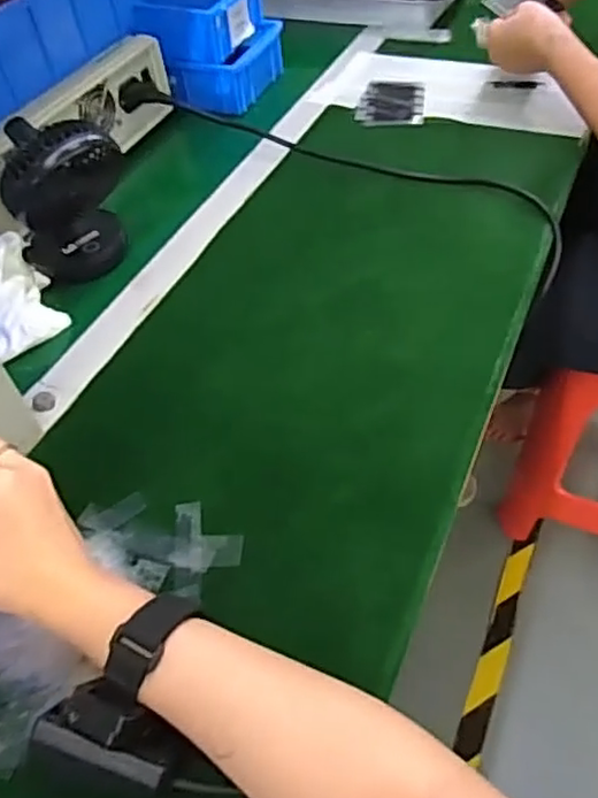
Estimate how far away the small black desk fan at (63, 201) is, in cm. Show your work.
Endpoints: (63, 120), (63, 284)
True span ≈ 13.8 cm
Span in pixels = 284 − 120 = 164 px
Focal length ≈ 710 px
Depth = focal length × true span ÷ span in pixels = 710 × 13.8 ÷ 164 = 59.7 cm
